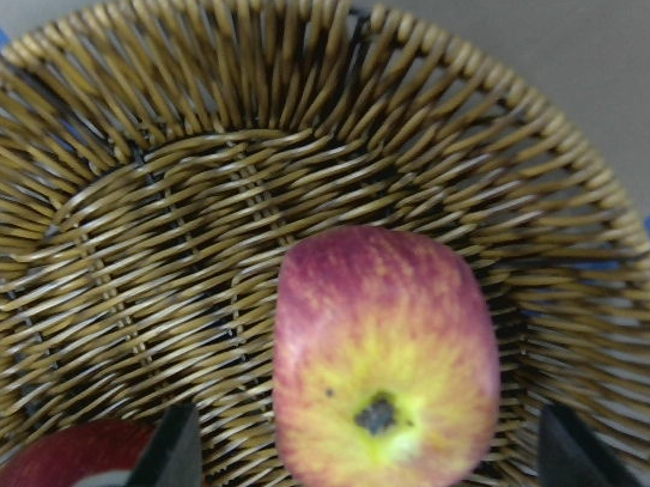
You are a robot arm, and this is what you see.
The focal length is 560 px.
### Give me the difference in range between the surface at column 96, row 302 and the surface at column 542, row 186, the first being farther.
A: 1.4 inches
B: 0.5 inches
C: 0.8 inches
A

### Where along the depth axis is the surface at column 631, row 20, counting from the camera?
A: 7.0 inches
B: 11.7 inches
A

### What is the true 3D distance from the surface at column 631, row 20 to the surface at column 542, row 186?
A: 2.6 inches
B: 3.9 inches
A

### Does the surface at column 201, row 349 or the surface at column 111, row 449 sit farther from the camera?
A: the surface at column 201, row 349
B: the surface at column 111, row 449
A

### I'd like the distance from the camera to the surface at column 96, row 54.
A: 6.1 inches
B: 3.9 inches
A

### How far is the surface at column 17, row 388 from where the picture was taken?
A: 47.5 inches
B: 14.8 inches
C: 26.5 inches
D: 8.2 inches
D

